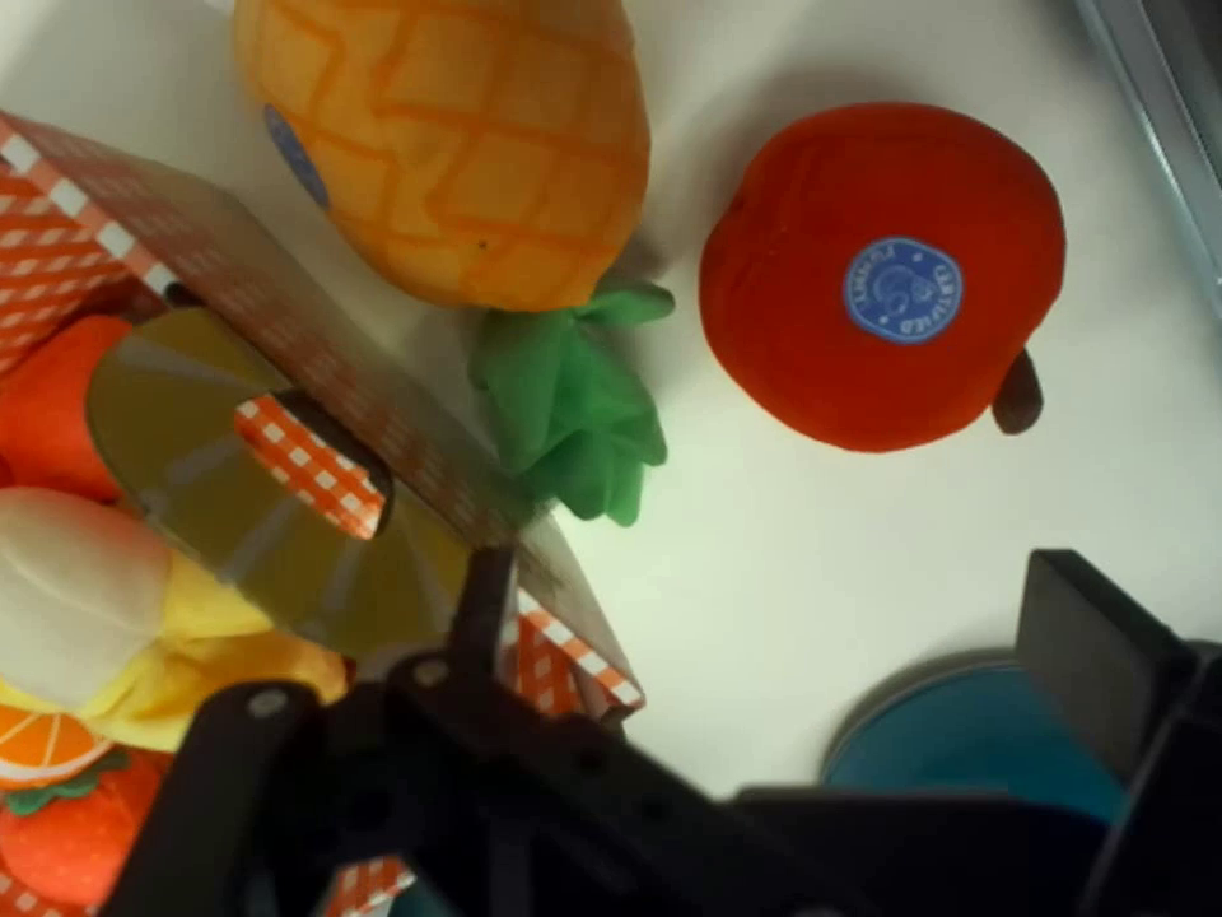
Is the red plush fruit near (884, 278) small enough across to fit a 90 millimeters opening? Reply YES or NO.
YES

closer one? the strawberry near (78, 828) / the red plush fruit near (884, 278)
red plush fruit

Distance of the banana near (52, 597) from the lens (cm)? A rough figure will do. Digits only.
23

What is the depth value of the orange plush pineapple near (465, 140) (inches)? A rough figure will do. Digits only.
7

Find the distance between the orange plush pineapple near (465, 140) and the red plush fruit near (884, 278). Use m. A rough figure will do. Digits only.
0.09

